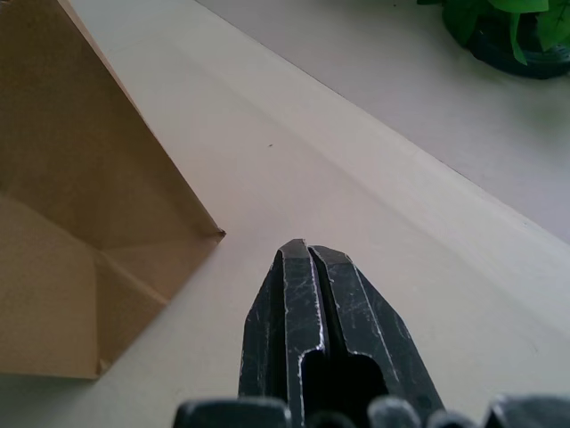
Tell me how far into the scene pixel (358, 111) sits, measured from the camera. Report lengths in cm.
26 cm

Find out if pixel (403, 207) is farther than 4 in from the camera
yes

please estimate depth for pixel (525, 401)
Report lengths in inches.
2 in

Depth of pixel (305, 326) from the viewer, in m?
0.06 m

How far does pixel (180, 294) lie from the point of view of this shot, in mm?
178 mm

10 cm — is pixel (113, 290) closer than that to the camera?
no

